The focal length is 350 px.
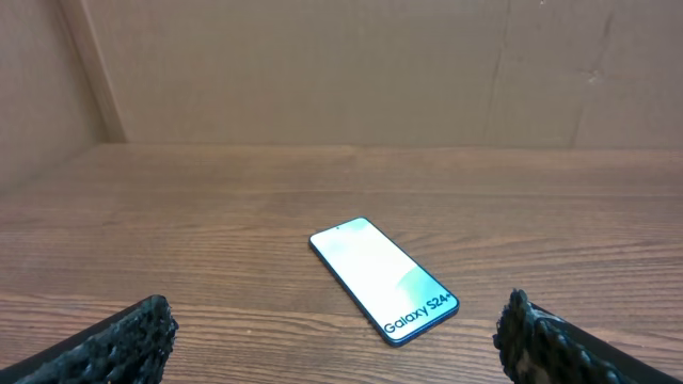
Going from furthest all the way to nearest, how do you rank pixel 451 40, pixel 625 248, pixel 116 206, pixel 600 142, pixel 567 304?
pixel 600 142 > pixel 451 40 > pixel 116 206 > pixel 625 248 > pixel 567 304

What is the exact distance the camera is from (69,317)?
1.031 ft

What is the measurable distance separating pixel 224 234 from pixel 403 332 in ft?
0.79

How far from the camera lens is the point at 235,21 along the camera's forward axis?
516 mm

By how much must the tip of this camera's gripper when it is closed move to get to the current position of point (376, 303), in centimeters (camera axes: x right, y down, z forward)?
(3.0, 6.4, 20.9)

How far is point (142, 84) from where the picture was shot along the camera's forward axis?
582mm

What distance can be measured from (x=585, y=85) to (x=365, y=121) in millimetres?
340

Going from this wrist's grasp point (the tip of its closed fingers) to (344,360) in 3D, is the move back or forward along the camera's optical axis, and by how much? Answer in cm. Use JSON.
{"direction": "forward", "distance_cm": 17.4}

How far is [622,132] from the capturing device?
21.79 inches

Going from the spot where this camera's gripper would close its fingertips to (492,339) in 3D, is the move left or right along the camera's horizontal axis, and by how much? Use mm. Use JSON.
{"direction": "right", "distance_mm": 122}

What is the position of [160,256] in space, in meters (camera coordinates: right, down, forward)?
(-0.202, 0.071, 0.382)

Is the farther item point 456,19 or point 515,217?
point 456,19

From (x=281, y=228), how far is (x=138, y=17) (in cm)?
40.9

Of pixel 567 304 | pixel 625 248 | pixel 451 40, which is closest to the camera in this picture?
pixel 567 304

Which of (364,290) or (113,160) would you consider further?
(113,160)

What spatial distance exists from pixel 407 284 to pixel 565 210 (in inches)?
9.73

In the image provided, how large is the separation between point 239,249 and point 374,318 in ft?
0.58

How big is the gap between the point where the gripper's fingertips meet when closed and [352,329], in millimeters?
214

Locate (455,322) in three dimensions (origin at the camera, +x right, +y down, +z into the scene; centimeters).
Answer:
(9.6, 11.1, 29.4)

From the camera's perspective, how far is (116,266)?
1.217 feet

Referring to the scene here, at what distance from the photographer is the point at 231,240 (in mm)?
401

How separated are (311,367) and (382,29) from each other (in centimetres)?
45.4

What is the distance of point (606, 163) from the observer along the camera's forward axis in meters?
0.53

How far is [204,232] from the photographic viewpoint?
1.370 ft

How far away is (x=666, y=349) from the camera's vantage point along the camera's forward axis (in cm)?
26.5

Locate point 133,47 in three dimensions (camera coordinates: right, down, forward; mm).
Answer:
(-335, -233, 551)
